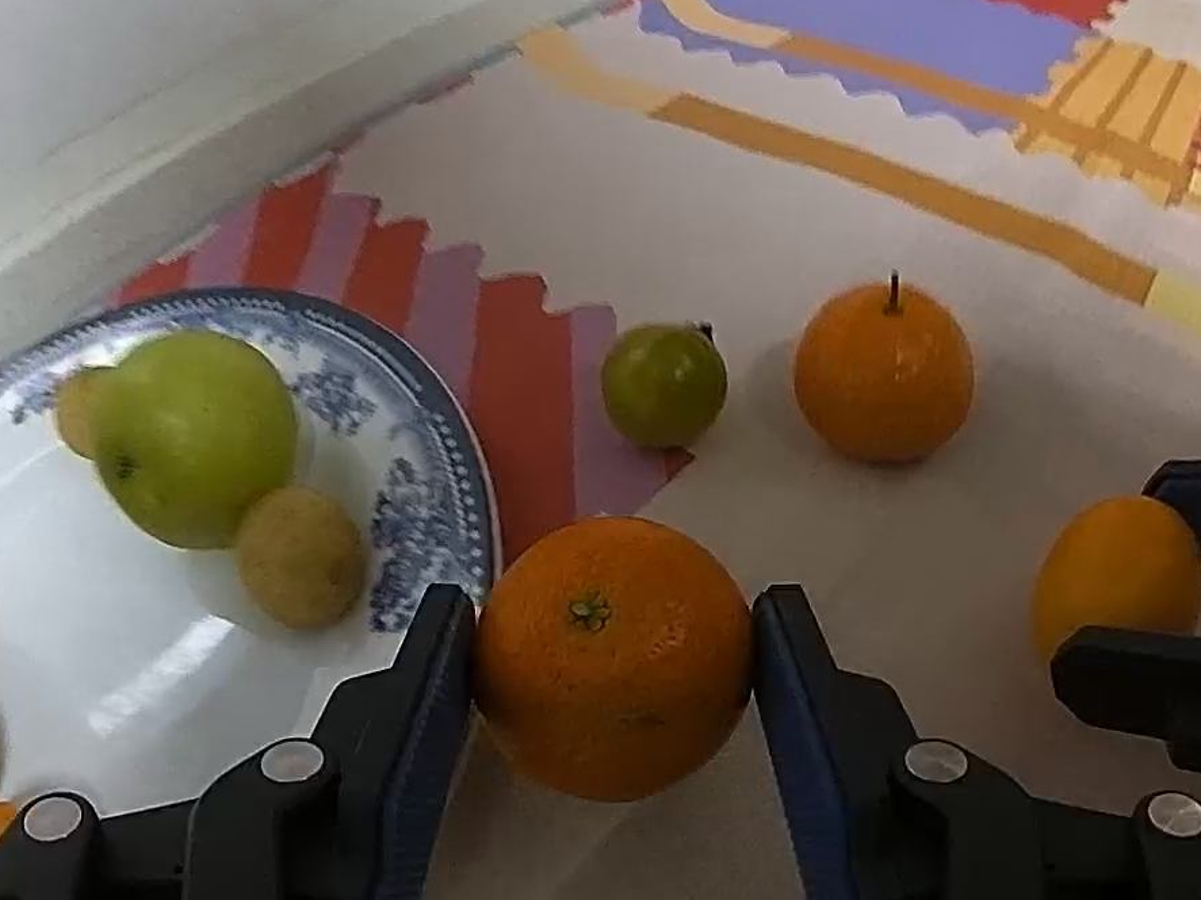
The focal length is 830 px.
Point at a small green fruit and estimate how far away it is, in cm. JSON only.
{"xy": [664, 386], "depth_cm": 17.6}
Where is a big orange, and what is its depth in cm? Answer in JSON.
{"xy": [612, 657], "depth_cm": 10.3}
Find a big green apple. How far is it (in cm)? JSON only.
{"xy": [197, 437], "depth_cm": 15.2}
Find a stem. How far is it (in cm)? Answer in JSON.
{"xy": [894, 298], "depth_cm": 16.5}
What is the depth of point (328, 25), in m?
0.277
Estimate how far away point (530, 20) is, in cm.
33.2
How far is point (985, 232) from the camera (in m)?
0.236
